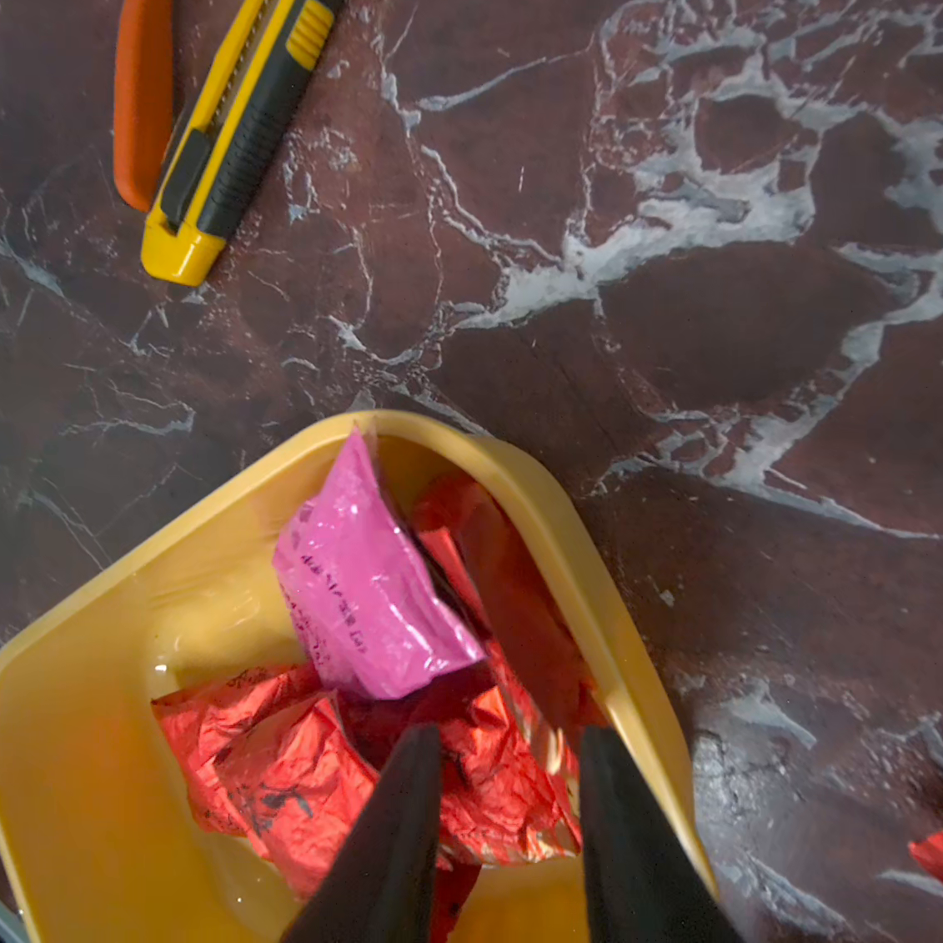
Q1. From the camera's view, the yellow-and-black utility knife at (x=228, y=135) is on which side of the pink sachet at (x=383, y=635): left or right?
A1. left

Q2. Suppose the gripper picks items starting from the bottom of the frame and working up. Which of the pink sachet at (x=383, y=635) or the yellow-and-black utility knife at (x=228, y=135) does it pick second?
A2. the yellow-and-black utility knife

Q3. If this image were shown on a transparent display and viewed from its front, is the pink sachet at (x=383, y=635) to the right or left of the yellow-and-black utility knife at (x=228, y=135)?
A3. right

